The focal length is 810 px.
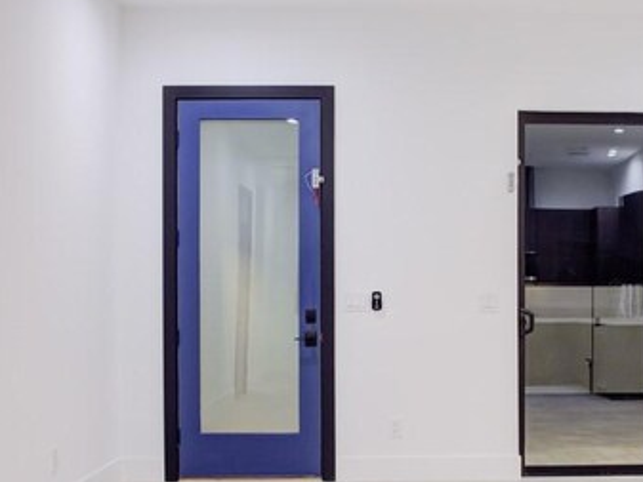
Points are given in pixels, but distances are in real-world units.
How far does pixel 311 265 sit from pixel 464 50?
157 cm

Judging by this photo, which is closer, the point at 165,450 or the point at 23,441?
the point at 23,441

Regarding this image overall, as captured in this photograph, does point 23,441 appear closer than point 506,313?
Yes

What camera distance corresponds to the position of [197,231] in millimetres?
4903

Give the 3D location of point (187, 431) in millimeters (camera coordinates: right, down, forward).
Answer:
(-777, 1125, 4827)

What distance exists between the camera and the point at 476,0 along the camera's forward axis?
4674 mm

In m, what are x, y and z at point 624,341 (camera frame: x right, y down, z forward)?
(2.01, 0.67, 5.16)

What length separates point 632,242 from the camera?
16.4 feet

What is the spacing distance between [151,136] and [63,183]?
36.4 inches

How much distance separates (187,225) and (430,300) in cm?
149

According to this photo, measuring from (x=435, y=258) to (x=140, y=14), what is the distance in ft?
7.36

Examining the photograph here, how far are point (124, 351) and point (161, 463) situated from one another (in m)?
0.69

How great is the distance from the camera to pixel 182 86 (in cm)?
494

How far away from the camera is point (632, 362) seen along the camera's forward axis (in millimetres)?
5073

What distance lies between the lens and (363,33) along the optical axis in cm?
489

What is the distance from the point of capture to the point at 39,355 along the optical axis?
12.4 feet

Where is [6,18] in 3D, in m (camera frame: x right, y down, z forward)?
(-1.28, -0.91, 3.60)

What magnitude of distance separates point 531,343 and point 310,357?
1836 mm

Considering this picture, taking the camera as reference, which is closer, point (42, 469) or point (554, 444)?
point (42, 469)

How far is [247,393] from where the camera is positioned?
15.8ft

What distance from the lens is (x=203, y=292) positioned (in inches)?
193
